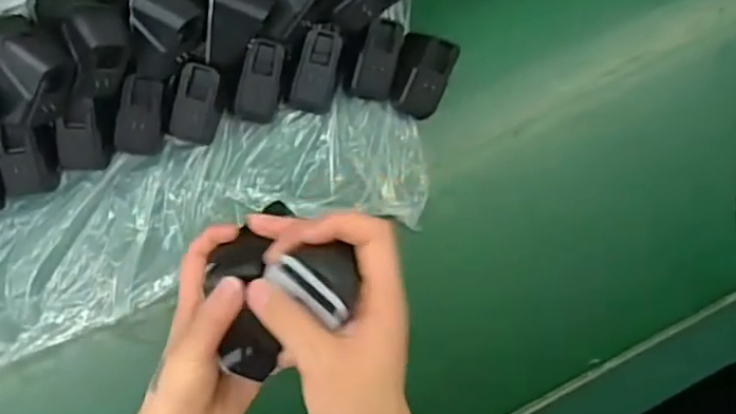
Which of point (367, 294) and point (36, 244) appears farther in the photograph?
point (36, 244)

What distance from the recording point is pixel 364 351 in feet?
1.141

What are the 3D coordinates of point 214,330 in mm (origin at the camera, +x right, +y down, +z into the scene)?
(-90, 72, 398)

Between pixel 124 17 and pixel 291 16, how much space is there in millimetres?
124

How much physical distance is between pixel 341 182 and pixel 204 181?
0.375ft

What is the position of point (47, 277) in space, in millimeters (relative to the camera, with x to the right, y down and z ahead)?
(-258, 56, 538)

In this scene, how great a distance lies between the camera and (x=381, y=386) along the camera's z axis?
1.150 feet

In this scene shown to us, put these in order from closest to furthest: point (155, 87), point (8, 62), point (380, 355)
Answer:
point (380, 355) → point (8, 62) → point (155, 87)

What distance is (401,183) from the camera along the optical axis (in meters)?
0.605

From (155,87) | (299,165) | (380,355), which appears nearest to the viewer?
(380,355)

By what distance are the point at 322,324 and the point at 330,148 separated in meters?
0.266

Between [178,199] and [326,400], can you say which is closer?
[326,400]

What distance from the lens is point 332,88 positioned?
0.591 meters

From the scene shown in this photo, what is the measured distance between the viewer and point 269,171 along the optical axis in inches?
23.02

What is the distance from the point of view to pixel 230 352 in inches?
16.18

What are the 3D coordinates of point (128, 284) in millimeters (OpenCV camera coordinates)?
(-195, 63, 549)

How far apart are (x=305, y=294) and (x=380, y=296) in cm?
3.8

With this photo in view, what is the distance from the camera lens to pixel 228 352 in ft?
1.347

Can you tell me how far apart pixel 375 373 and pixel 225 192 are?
0.273m

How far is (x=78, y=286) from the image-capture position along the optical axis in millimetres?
545

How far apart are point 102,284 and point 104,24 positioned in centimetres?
20.7

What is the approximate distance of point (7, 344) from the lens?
52.7 cm

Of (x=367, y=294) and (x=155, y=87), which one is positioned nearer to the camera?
(x=367, y=294)
